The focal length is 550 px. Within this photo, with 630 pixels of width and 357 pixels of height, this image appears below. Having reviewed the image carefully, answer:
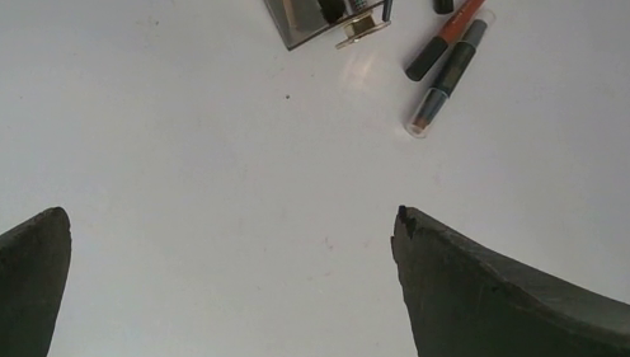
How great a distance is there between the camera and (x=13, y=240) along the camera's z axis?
0.108 metres

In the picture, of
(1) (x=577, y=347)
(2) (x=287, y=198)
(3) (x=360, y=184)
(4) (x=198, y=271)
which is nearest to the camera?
(1) (x=577, y=347)

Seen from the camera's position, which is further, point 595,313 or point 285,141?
point 285,141

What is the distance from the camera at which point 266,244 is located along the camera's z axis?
0.368 metres

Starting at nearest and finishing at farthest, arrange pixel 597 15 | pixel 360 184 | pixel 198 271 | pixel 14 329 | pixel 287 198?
pixel 14 329
pixel 198 271
pixel 287 198
pixel 360 184
pixel 597 15

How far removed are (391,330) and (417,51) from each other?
21.0cm

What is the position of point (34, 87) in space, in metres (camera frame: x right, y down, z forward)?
(-0.169, -0.055, 0.308)

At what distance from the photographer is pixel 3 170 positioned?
0.297 meters

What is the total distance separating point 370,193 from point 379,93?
0.075 metres

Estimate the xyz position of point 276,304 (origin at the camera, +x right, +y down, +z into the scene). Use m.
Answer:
(-0.027, 0.084, 0.369)

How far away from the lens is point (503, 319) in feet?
0.308

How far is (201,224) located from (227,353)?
0.085 metres

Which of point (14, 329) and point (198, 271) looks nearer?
point (14, 329)

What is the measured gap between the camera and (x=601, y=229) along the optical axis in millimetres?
505

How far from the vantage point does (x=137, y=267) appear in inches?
12.97

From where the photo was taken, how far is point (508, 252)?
1.505 ft

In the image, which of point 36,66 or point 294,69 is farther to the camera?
point 294,69

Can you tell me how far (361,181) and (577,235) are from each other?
0.209m

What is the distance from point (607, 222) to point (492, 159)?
0.433 ft

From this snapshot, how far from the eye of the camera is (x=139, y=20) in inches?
13.30

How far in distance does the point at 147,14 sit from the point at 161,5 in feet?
0.038

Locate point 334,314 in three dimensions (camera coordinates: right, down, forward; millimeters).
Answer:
(12, 94, 387)

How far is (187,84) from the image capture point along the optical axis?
13.79 inches
